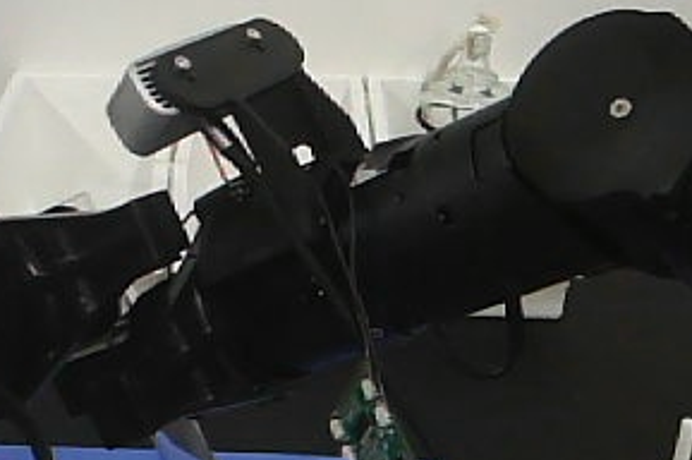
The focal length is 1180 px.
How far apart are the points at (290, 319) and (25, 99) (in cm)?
71.0
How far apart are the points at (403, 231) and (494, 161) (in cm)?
3.6
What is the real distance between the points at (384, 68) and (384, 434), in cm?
73.8
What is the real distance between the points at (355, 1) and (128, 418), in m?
0.718
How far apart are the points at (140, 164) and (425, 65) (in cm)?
27.4
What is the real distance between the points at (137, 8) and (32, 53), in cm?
10.3
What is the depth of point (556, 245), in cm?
32.7
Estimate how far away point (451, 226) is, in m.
0.338
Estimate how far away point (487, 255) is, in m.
0.334
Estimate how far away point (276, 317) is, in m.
0.377
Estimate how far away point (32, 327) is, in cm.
36.8
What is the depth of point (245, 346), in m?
0.385
